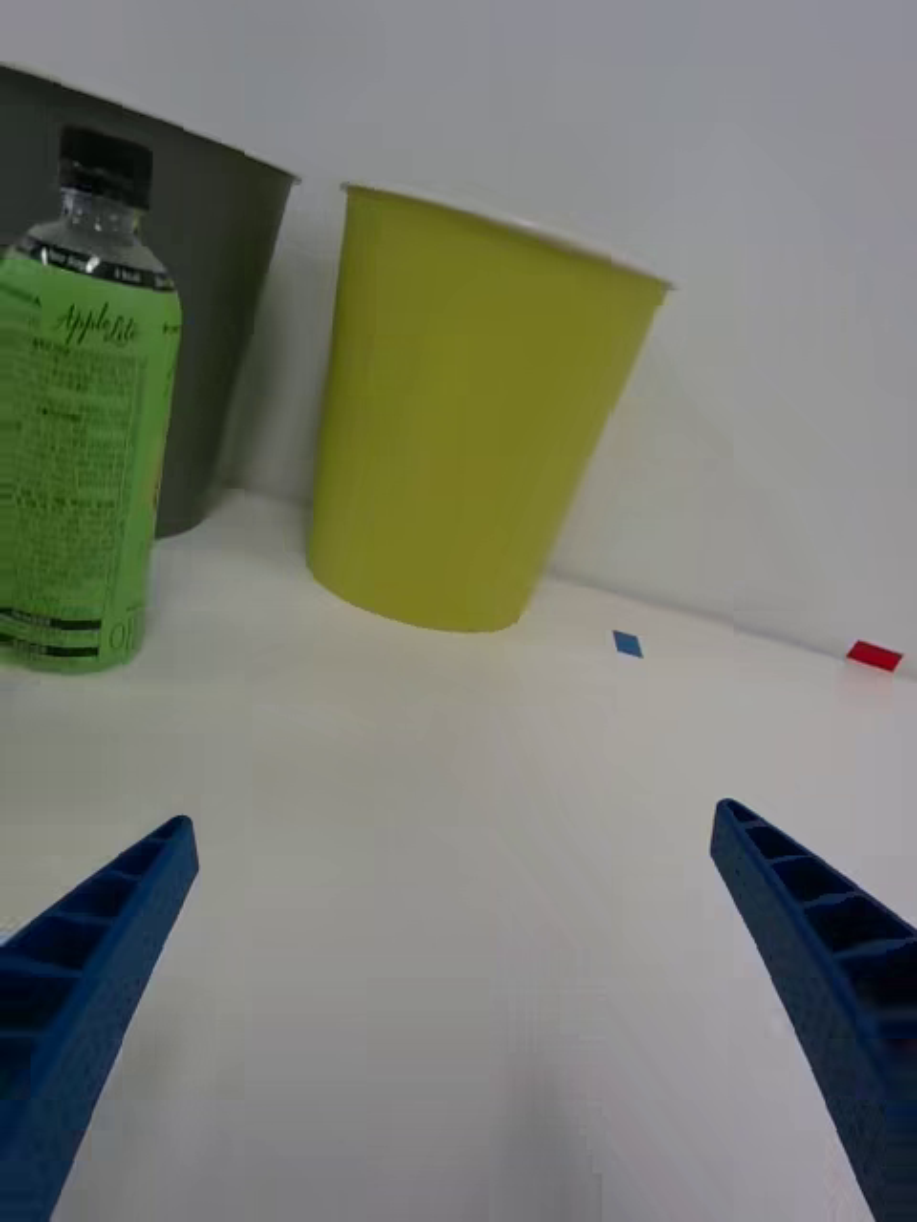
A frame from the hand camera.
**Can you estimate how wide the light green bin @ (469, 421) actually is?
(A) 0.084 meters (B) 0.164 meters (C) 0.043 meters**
B

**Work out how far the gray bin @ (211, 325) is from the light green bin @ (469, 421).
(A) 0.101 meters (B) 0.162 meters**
B

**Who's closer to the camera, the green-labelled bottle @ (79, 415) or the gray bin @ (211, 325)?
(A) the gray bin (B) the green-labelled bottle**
B

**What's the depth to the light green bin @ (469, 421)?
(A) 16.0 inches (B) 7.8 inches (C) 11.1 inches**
A

